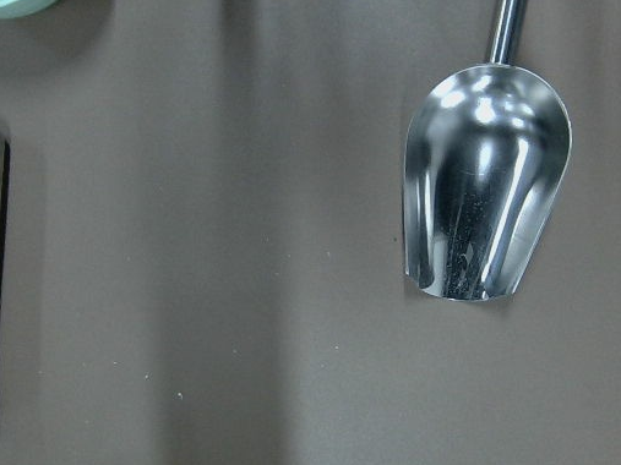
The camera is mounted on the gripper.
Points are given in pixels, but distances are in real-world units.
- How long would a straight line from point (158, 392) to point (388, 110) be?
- 9.8 inches.
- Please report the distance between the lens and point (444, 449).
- 14.6 inches.
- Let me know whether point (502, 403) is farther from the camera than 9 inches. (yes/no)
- Yes.
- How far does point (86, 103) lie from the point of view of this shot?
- 15.8 inches.
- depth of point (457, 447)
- 14.6 inches.
